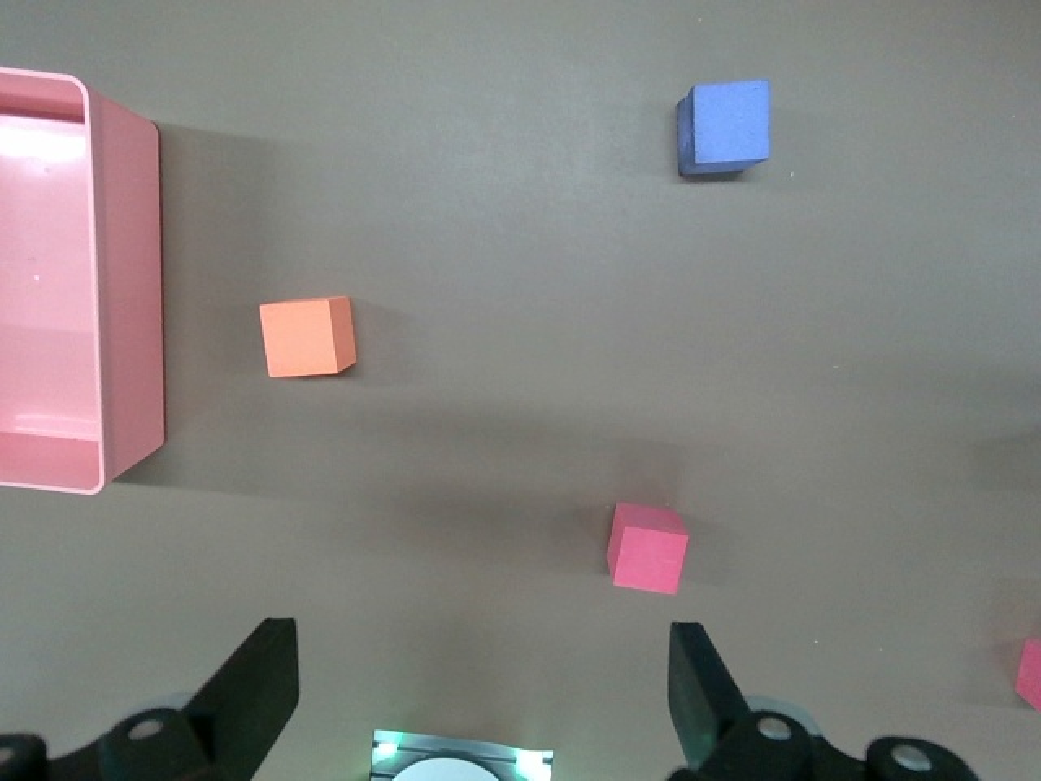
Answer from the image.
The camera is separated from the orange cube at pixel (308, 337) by 521 mm.
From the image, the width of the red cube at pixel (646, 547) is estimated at 70 mm.
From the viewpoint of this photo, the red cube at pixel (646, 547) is 563 mm away.
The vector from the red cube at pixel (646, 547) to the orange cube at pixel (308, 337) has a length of 344 mm.
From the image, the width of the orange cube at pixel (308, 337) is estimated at 79 mm.
